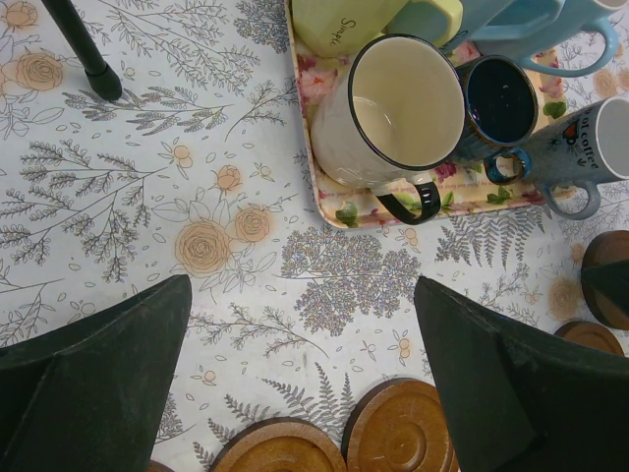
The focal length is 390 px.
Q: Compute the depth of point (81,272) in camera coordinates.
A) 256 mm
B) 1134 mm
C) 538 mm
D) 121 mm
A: A) 256 mm
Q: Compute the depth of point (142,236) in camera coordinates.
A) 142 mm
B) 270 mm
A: B) 270 mm
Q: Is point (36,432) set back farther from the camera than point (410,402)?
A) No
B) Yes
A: A) No
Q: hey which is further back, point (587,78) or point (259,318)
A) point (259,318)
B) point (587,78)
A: B) point (587,78)
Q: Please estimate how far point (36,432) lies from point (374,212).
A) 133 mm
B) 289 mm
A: B) 289 mm
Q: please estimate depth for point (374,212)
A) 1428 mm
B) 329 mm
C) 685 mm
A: B) 329 mm
